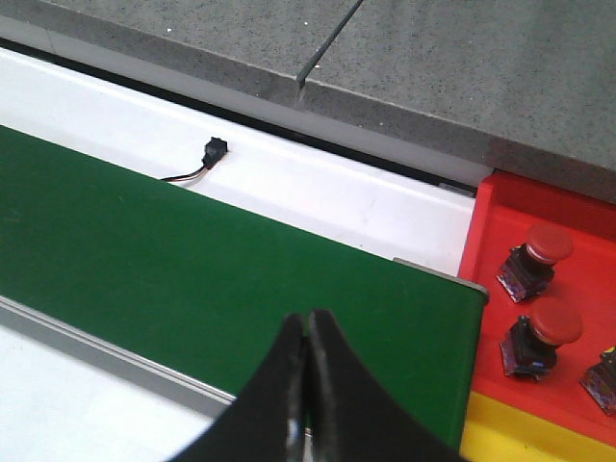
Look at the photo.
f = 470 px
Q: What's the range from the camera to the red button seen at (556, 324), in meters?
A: 0.346
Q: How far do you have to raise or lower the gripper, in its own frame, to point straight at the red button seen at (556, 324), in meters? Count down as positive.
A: 0.121
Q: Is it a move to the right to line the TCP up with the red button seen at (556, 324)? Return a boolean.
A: true
